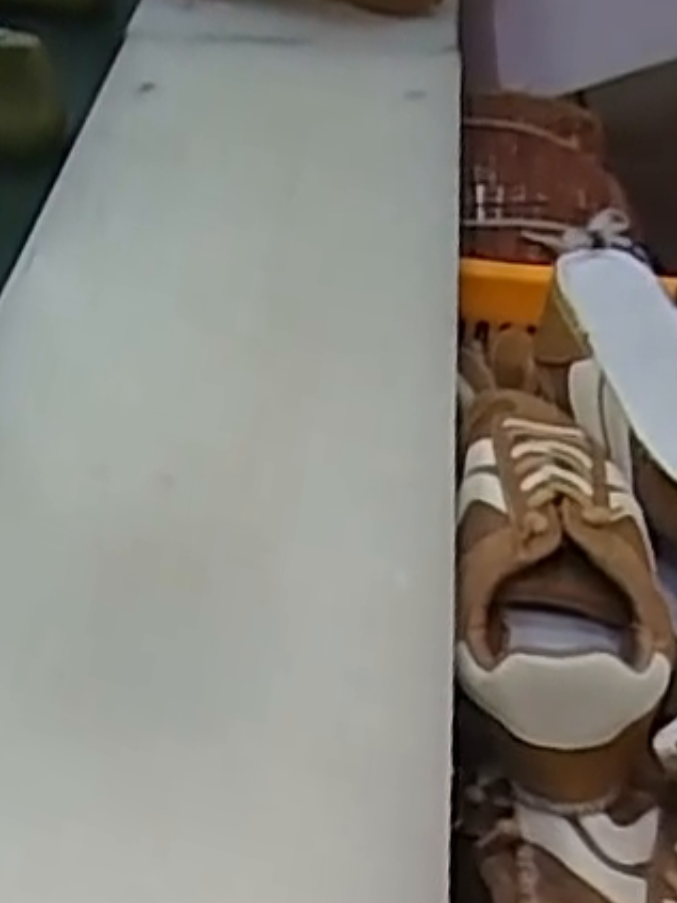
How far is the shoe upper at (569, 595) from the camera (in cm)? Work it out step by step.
Edge pixels: (555, 403), (555, 805)
Physical span ≈ 19.2 cm
Span in the image = 805 - 403 = 402 px
Focal length ≈ 1340 px
Depth = focal length × physical span / span in the image = 1340 × 19.2 / 402 = 64.0 cm
